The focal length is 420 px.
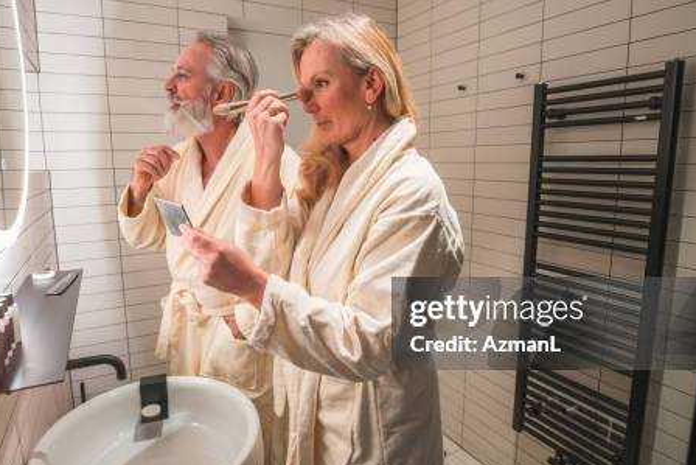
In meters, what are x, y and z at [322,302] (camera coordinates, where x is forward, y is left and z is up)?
(0.77, 0.05, -0.13)

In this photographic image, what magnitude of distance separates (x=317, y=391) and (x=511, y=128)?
55.5 inches

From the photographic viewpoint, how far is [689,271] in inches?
53.4

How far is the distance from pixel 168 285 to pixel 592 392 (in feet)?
5.76

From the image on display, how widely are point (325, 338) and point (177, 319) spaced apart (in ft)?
2.61

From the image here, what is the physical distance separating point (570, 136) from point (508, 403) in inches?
46.4

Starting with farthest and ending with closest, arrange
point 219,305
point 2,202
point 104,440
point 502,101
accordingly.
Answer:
point 502,101 > point 219,305 > point 104,440 > point 2,202

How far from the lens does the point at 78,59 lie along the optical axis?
1.58 meters

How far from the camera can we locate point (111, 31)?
1.63 m

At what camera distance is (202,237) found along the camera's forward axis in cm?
76

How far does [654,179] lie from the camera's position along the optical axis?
4.46 feet

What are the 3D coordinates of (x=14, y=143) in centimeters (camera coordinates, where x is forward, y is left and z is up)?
(89, 78, 21)

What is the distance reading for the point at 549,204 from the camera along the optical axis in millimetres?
1659

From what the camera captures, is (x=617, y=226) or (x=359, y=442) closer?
(x=359, y=442)

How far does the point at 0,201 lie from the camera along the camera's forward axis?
76 cm

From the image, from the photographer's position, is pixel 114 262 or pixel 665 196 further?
pixel 114 262

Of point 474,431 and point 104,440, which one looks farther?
point 474,431

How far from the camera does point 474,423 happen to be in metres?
2.16

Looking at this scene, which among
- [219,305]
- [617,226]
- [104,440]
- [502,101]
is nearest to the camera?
[104,440]

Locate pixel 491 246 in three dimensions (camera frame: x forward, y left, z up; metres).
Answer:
(1.99, -0.64, -0.06)

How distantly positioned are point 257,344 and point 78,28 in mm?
1611

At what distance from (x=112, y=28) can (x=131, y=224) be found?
0.91 m

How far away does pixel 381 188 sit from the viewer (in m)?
0.86
